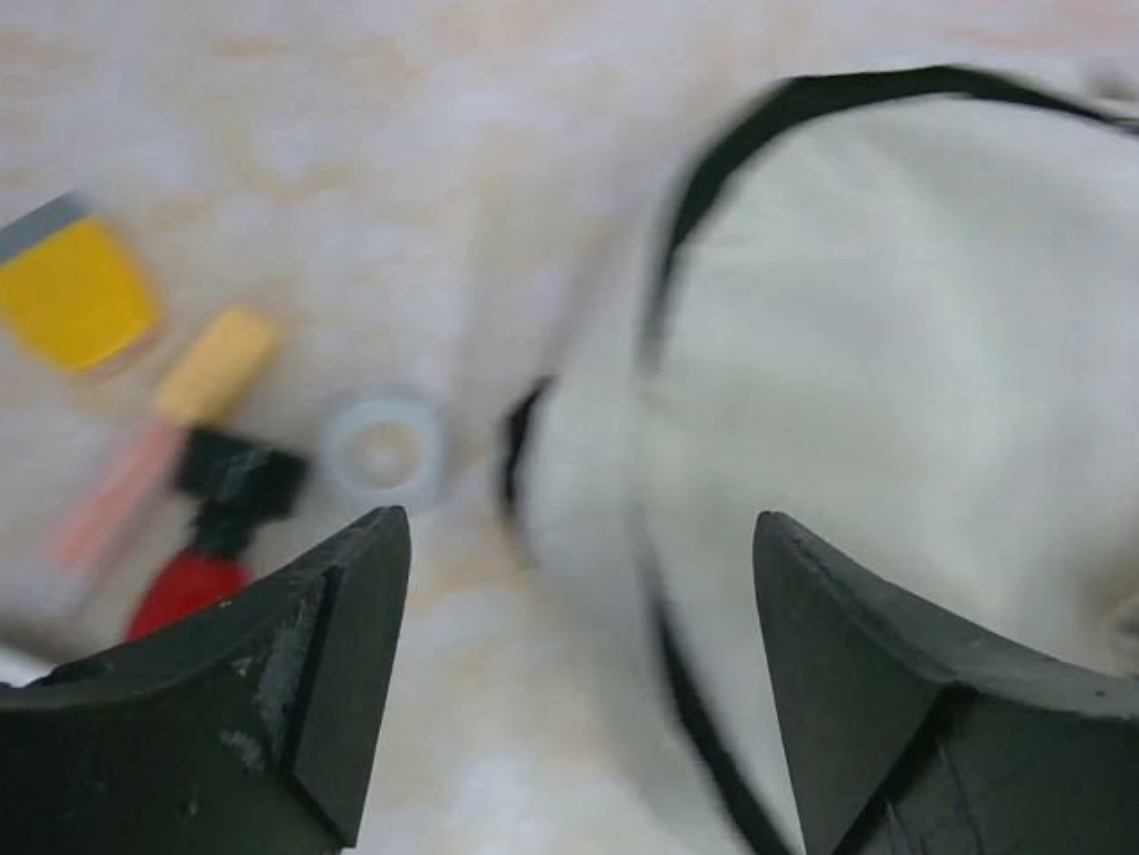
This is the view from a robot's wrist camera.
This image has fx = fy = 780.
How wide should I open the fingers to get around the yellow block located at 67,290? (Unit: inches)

2.2 inches

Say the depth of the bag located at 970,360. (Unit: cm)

26.1 centimetres

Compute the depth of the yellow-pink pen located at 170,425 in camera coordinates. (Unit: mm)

255 millimetres

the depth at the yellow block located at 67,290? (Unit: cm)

24.8 centimetres

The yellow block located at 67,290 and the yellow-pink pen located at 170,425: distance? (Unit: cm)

5.3 centimetres

